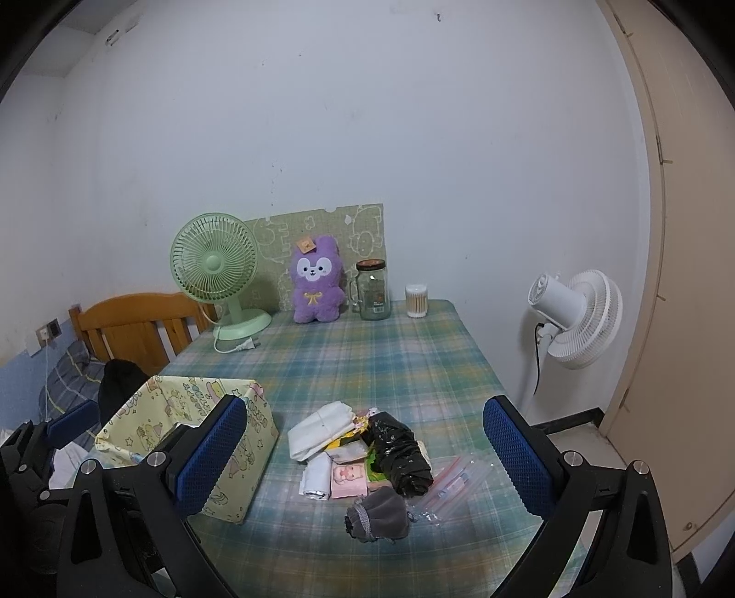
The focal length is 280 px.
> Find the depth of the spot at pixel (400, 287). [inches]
around 31.1 in
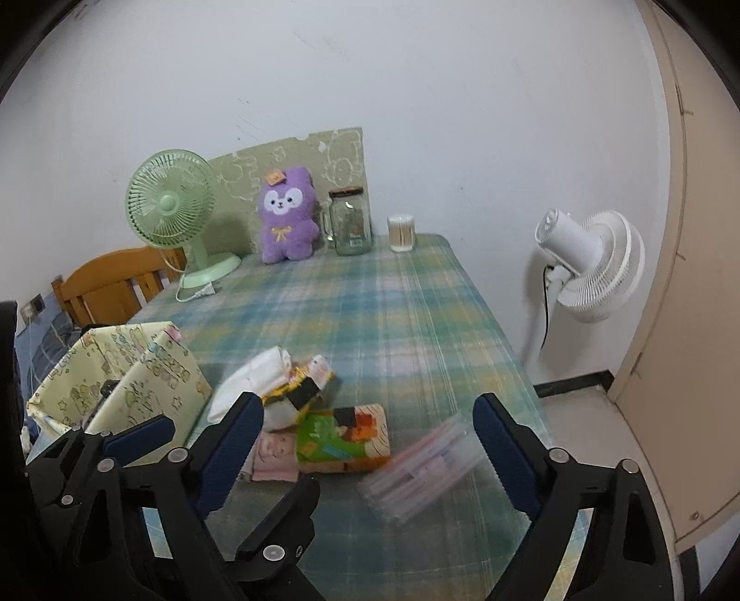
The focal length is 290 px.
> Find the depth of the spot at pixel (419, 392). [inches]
around 10.3 in
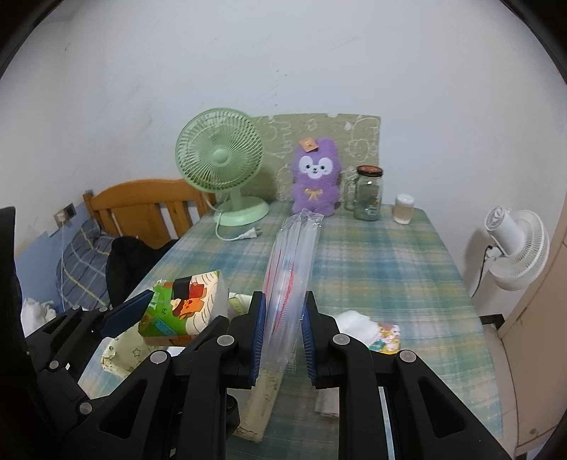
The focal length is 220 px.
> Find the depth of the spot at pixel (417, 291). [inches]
around 13.3 in
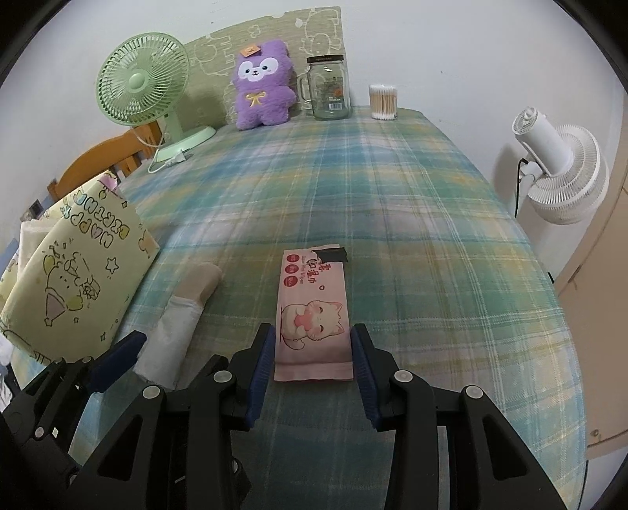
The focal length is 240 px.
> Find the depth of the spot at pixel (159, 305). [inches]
around 6.3 in
